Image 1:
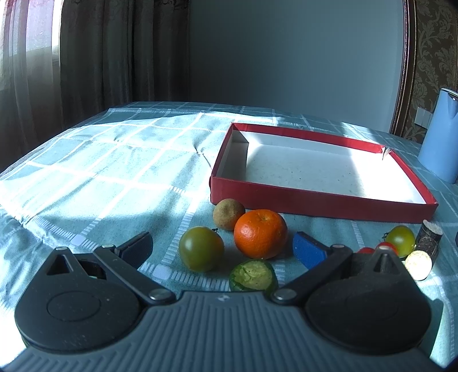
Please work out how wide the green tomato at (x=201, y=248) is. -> 3 cm.
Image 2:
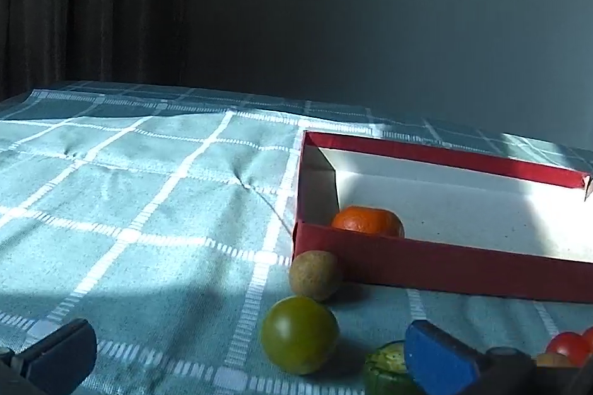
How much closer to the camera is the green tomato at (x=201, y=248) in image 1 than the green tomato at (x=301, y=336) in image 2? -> 4 cm.
